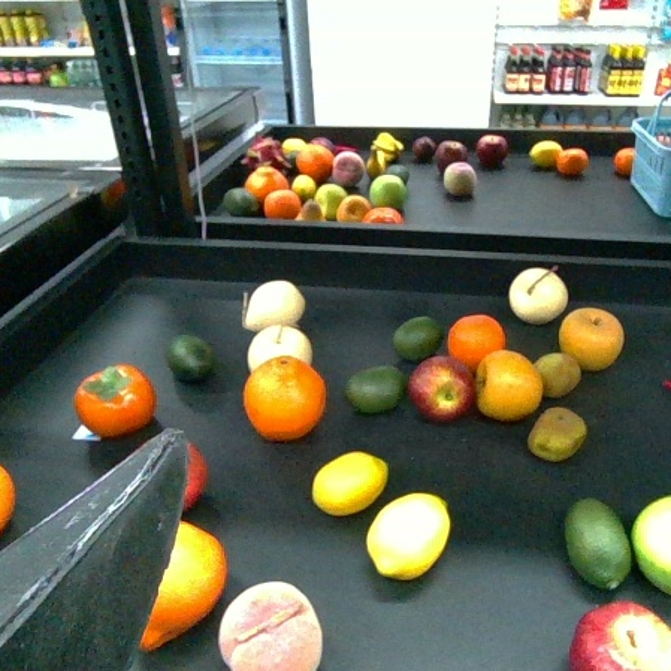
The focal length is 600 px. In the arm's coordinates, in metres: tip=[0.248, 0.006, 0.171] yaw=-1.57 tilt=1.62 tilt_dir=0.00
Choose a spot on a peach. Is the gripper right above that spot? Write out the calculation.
Peach: at (268, 632)
Going straight down, the gripper lands: below the image
Gap right in the image ≈ -0.110 m
Gap up in the image ≈ 0.206 m
Image right, in the arm's axes = (cos(yaw), sin(yaw)) = (cos(-1.57), sin(-1.57)) = (0.001, -1.000)
Image up, in the arm's axes = (-sin(yaw), cos(yaw)) = (1.000, 0.001)
Move = gap right * image right + gap up * image up = -0.110 * (0.001, -1.000) + 0.206 * (1.000, 0.001) = (0.206, 0.110) m
Goal = tip + move = (0.248, 0.006) + (0.206, 0.110) = (0.454, 0.116) m
Distance to move = sqrt(0.206^2 + 0.110^2) = 0.234 m
Lined up (within 0.02 m)? 0.234 >= 0.02, so no
